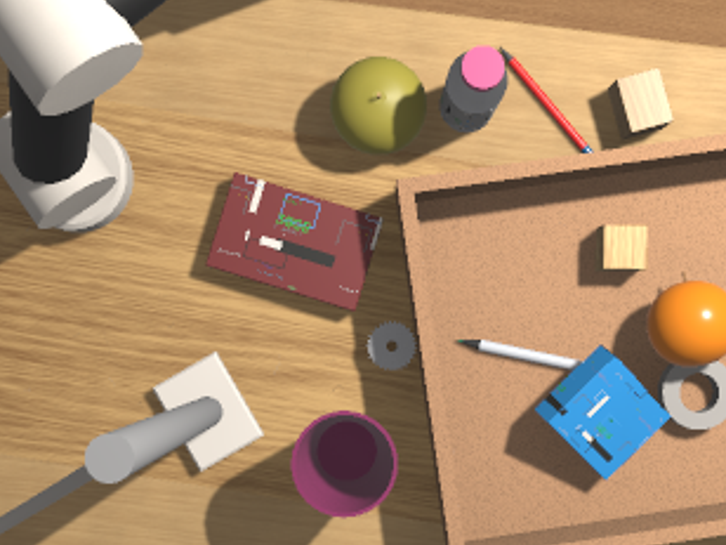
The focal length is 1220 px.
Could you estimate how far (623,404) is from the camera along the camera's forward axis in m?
0.93

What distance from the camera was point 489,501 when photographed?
97.5 cm

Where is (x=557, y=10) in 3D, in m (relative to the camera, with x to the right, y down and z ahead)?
(0.264, -0.353, 1.651)

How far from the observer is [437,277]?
985 millimetres

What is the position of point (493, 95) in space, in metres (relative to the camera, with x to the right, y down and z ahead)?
(0.095, -0.127, 0.881)

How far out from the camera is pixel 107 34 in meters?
0.65

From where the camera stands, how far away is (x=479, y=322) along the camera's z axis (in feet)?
3.22

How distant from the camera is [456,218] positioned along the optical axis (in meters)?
0.99

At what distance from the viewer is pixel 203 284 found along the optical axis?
0.99 m

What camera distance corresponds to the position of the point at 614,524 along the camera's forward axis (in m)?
0.95

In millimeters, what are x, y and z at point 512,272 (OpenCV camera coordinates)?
(122, 0, 985)

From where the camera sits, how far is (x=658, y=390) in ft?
3.19
